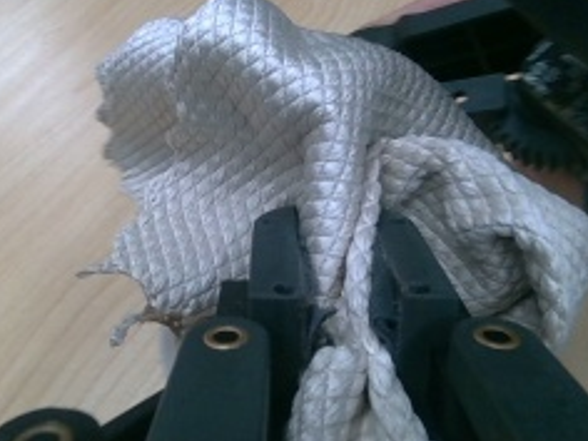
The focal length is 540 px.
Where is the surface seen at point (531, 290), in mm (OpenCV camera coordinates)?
(41, 12, 96)

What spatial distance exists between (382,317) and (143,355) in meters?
0.179

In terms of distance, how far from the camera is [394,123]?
3.94 inches

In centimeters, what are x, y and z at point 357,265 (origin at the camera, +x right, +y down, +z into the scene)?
(1.0, 0.7, 9.1)

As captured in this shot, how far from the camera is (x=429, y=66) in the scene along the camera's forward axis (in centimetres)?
15.1

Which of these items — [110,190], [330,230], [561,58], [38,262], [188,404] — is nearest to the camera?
[188,404]

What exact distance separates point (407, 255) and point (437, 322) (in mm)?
13

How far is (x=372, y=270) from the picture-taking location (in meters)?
0.090

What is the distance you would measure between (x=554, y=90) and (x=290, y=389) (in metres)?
0.088

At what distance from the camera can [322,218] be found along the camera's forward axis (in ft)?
0.305

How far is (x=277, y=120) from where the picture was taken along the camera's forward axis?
0.095 metres

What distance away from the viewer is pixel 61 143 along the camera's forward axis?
0.313m

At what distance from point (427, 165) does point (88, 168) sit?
24.9cm

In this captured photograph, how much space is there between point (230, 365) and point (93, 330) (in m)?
0.200

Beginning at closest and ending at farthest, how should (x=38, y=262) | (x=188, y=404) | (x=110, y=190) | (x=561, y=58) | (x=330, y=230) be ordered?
(x=188, y=404), (x=330, y=230), (x=561, y=58), (x=38, y=262), (x=110, y=190)

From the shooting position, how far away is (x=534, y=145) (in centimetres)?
13.0

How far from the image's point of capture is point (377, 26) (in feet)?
0.517

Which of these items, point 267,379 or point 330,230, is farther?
point 330,230

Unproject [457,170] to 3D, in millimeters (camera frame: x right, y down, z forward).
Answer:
(28, -9, 95)

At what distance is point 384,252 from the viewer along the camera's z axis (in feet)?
0.287

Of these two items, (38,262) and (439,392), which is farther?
(38,262)

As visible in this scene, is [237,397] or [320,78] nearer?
[237,397]

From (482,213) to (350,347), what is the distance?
1.32 inches
